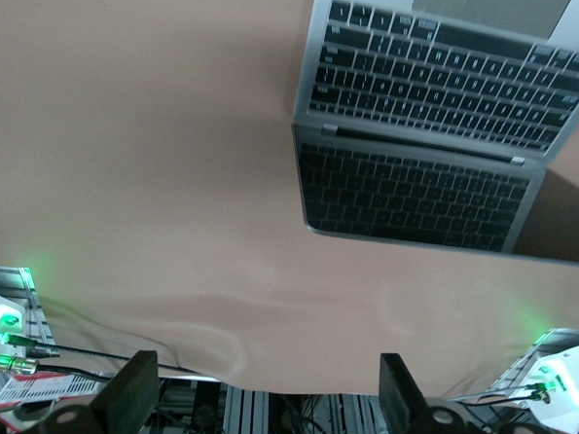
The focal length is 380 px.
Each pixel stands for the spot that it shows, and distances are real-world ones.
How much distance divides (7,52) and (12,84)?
30 mm

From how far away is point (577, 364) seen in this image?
62.9 centimetres

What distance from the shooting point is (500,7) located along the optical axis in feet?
1.06

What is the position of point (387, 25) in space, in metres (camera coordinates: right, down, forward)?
(0.087, -0.169, 0.331)

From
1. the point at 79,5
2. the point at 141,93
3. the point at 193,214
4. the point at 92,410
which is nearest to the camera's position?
the point at 92,410

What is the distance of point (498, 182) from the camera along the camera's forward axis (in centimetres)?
42.5

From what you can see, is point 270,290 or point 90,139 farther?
point 270,290

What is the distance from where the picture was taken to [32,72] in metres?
0.35

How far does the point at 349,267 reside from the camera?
1.712 feet

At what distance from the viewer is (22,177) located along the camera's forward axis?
16.72 inches

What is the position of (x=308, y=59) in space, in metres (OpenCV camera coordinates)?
(0.018, -0.146, 0.349)

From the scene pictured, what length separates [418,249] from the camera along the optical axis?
50.6 cm

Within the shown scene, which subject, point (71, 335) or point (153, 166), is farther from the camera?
point (71, 335)

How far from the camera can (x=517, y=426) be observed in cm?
9.8

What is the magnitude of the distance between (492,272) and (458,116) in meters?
0.27

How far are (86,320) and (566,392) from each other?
0.79m

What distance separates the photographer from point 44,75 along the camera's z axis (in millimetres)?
357

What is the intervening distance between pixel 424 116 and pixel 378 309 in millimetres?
315

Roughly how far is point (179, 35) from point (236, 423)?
1305 mm

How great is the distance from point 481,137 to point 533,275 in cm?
26.9

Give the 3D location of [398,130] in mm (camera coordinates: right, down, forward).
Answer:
(115, -91, 394)

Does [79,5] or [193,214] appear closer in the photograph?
[79,5]

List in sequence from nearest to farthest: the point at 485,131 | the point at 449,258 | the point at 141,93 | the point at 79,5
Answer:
the point at 79,5, the point at 141,93, the point at 485,131, the point at 449,258
